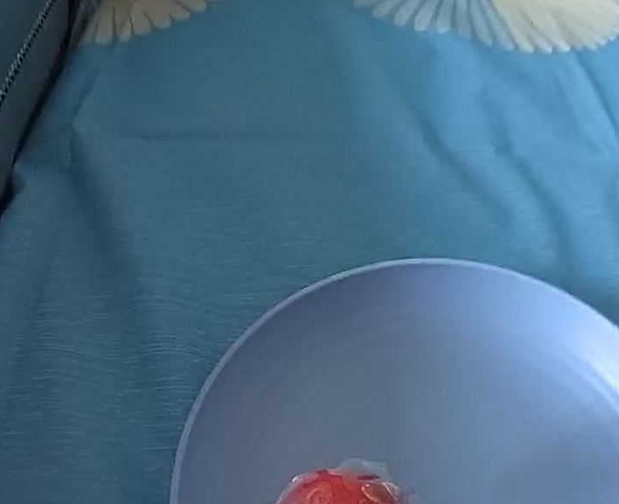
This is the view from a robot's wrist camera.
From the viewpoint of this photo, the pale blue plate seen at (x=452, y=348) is 0.25 m away.
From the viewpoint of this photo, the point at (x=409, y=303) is 0.25 m away.
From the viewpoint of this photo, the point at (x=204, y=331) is 0.26 m away.
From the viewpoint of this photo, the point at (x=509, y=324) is 0.25 m away.
